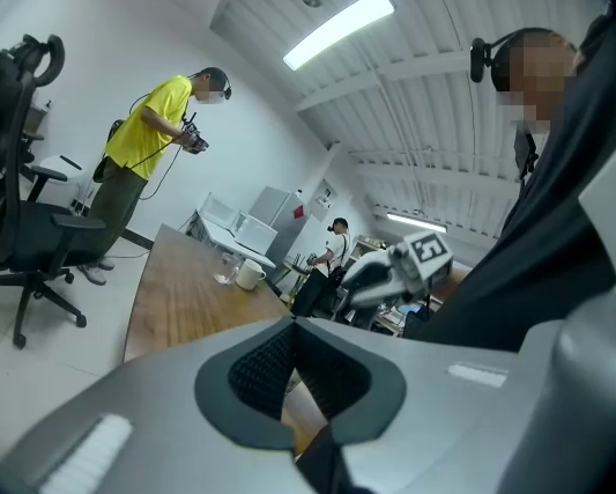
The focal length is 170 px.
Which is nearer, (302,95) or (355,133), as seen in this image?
(302,95)

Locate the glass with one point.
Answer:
(227, 271)

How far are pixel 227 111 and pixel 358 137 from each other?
1.934 meters

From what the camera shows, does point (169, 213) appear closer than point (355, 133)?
Yes

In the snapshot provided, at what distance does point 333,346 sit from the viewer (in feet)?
0.252

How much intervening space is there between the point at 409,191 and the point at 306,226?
2.059 meters

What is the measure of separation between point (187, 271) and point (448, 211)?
3773 mm

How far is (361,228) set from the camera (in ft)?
13.489

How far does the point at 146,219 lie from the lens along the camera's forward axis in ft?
4.933

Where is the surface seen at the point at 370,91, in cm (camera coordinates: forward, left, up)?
(150.9, -76.2, 174.7)

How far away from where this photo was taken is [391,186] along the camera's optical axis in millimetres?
3165

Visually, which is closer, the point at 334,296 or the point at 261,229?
the point at 261,229

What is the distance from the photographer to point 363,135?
2277mm

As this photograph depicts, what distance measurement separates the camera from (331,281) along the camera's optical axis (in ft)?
6.761

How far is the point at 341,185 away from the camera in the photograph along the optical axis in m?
2.991

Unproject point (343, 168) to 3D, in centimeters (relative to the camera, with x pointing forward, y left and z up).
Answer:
(288.7, -65.5, 138.4)

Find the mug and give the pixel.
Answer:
(251, 275)

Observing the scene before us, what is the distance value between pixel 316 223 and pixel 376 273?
2593mm

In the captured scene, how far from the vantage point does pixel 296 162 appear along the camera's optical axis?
2443mm
